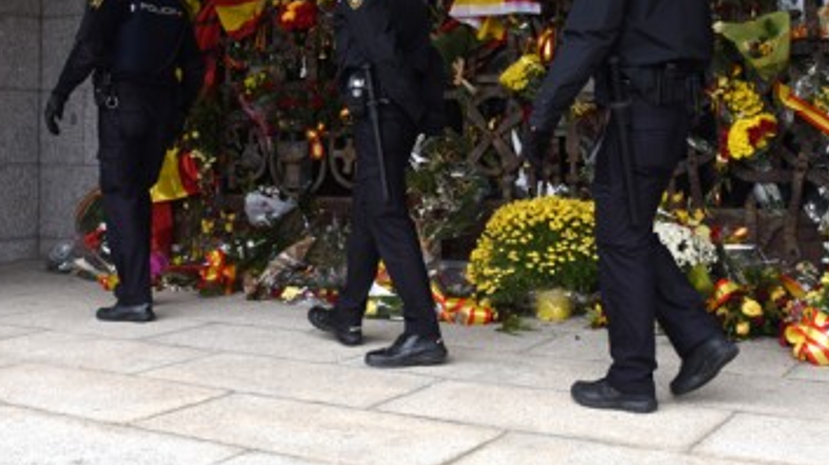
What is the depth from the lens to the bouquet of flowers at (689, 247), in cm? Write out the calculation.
Edge pixels: (655, 222), (716, 262)
Physical size across the view ≈ 36.1 cm
Size in pixels = √((716 - 655)² + (262 - 222)²) = 73 px
Focal length ≈ 1220 px
Distance from the camera = focal length · physical size / size in pixels = 1220 · 36.1 / 73 = 603.3 cm
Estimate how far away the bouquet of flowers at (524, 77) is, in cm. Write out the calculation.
Edge pixels: (503, 90), (542, 61)
Physical size across the view ≈ 28.3 cm
Size in pixels = √((542 - 503)² + (90 - 61)²) = 49 px
Distance from the camera = focal length · physical size / size in pixels = 1220 · 28.3 / 49 = 704.6 cm
